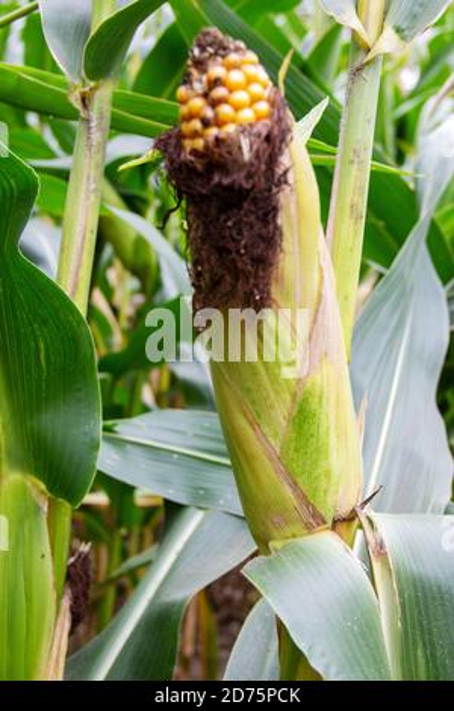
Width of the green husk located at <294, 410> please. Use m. About 0.060 m across.
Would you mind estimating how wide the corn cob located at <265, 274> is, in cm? It's about 5.9 cm across.
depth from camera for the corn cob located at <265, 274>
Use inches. Depth: 22.4 in.
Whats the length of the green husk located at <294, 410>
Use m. Looks like 0.183 m.
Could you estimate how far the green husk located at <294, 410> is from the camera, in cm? About 59.0 cm.
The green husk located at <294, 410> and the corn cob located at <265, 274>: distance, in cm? The distance is about 6.5 cm.
